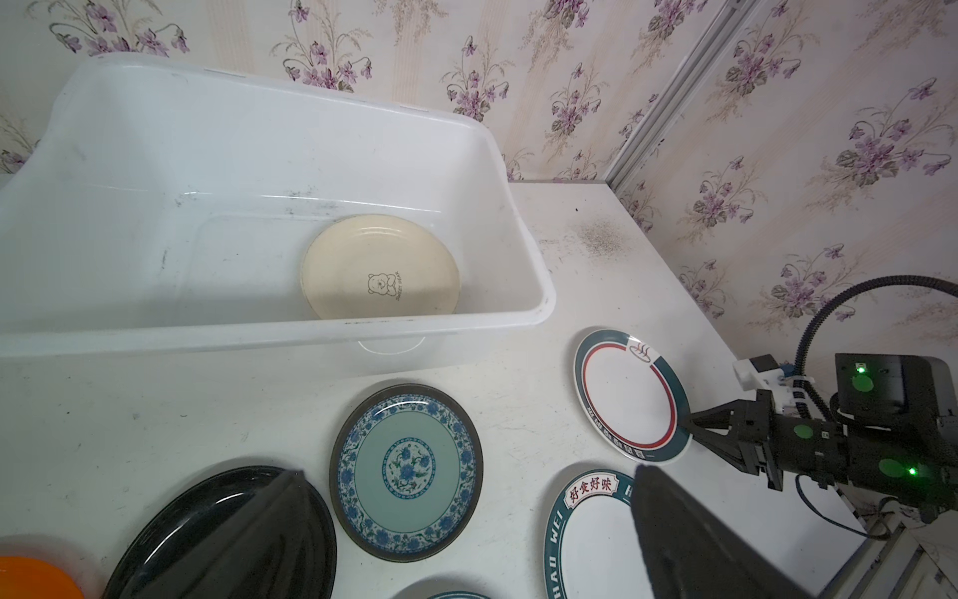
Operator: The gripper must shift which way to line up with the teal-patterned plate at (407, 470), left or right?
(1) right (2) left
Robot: 2
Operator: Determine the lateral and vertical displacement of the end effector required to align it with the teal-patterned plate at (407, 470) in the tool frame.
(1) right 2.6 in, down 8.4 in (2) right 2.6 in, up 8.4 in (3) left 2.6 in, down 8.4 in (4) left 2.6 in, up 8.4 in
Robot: 3
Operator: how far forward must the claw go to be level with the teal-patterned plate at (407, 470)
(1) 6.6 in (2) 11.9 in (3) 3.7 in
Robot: 1
